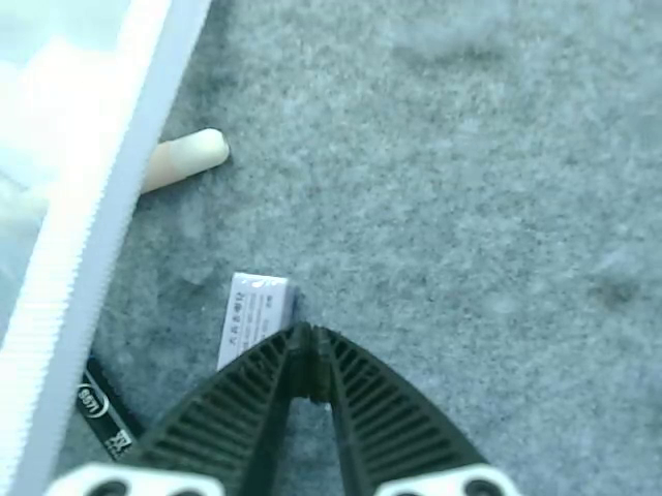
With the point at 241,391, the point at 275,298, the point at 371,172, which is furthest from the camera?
the point at 371,172

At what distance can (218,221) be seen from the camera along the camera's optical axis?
144mm

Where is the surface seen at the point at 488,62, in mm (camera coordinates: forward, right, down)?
(149, 46, -59)

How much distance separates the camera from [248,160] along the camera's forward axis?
0.481 ft

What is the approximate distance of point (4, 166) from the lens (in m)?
0.139

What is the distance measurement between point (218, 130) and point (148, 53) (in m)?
0.040

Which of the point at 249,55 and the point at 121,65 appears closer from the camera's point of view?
the point at 121,65

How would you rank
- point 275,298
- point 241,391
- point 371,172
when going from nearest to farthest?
point 241,391
point 275,298
point 371,172

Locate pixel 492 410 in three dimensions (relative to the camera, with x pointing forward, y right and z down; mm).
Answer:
(132, 42, 46)

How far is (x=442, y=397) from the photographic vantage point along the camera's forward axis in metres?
0.133

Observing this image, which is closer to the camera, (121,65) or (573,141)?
(121,65)

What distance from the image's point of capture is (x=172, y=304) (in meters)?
0.140

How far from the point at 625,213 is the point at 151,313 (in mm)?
144

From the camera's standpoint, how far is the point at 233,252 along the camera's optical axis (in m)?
0.142

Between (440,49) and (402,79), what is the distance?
1.6cm

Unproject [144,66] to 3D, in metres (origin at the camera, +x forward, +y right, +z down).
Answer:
(0.109, -0.046, -0.042)

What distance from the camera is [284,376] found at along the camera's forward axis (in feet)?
0.354

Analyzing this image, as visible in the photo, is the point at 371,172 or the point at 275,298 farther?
the point at 371,172

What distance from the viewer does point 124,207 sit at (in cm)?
10.6

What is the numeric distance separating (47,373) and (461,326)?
0.336ft

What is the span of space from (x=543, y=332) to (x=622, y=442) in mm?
36

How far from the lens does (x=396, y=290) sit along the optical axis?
0.138 metres

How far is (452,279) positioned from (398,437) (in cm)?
6.2
